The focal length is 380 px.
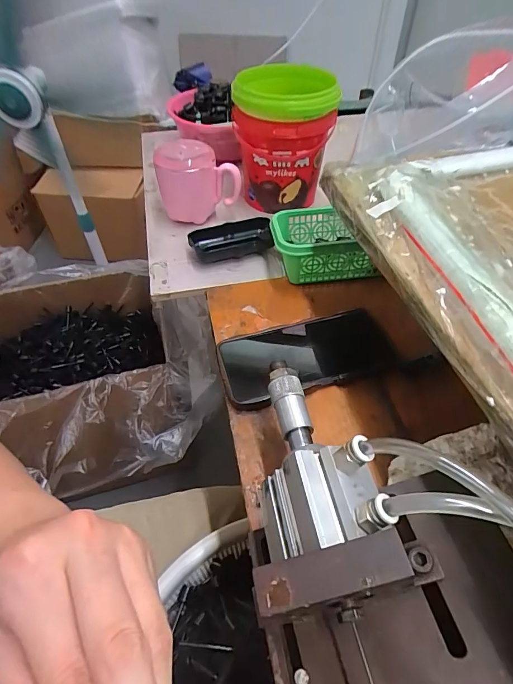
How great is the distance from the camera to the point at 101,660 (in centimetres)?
11.8

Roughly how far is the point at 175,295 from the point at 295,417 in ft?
0.830

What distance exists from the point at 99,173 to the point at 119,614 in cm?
167.1

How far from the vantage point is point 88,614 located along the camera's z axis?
0.126m

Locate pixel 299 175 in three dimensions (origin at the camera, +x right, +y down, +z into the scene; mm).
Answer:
(58, -224, 512)

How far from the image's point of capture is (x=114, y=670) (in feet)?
0.386

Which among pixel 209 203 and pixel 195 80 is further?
pixel 195 80

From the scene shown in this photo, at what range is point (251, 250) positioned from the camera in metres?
0.484

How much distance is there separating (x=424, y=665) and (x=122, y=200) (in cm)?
157.7

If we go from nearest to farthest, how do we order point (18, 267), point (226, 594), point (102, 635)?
point (102, 635) < point (226, 594) < point (18, 267)

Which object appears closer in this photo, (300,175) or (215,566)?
(215,566)

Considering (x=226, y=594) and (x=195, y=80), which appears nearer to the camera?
(x=226, y=594)

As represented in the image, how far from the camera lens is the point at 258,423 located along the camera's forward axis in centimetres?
33.3

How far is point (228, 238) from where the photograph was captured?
19.78 inches

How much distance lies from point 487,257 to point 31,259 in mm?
1076

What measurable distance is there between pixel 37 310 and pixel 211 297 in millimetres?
638

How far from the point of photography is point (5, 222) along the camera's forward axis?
1.595m

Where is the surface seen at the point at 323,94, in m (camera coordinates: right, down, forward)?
(0.079, -0.291, 0.447)

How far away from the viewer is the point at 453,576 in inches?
8.35

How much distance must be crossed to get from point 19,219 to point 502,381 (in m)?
1.914

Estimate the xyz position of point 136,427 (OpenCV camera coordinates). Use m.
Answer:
(-0.216, 0.154, 0.684)

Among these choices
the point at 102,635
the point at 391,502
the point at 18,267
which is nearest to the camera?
the point at 102,635

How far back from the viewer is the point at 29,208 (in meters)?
1.620
